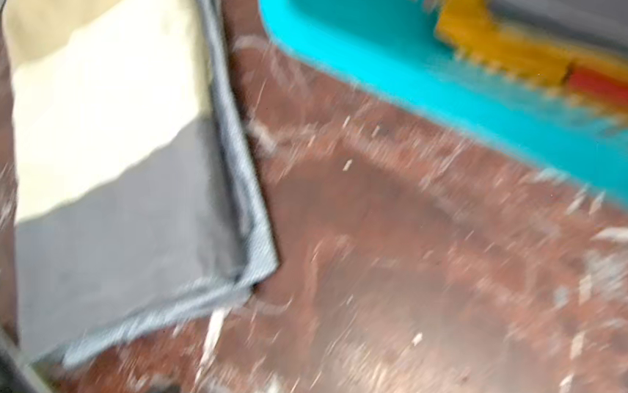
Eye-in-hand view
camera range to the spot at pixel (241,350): 341 mm.
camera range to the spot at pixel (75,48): 440 mm.
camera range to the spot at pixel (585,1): 179 mm.
